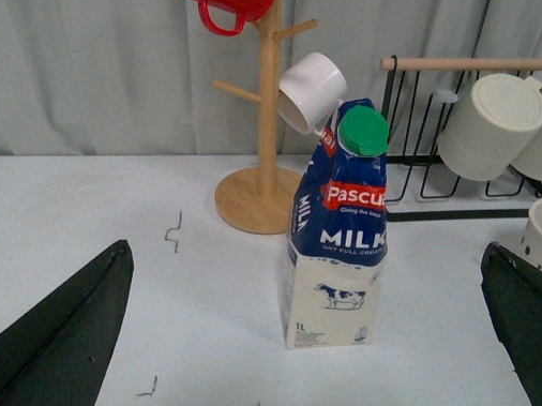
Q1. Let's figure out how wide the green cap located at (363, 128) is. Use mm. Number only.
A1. 30

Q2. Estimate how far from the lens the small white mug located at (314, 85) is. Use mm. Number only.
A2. 459

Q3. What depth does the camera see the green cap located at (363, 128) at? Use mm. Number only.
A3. 264

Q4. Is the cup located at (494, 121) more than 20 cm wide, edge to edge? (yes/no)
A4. No

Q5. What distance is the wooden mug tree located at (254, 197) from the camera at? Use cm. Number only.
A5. 52

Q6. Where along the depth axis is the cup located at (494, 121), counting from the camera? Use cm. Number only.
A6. 41

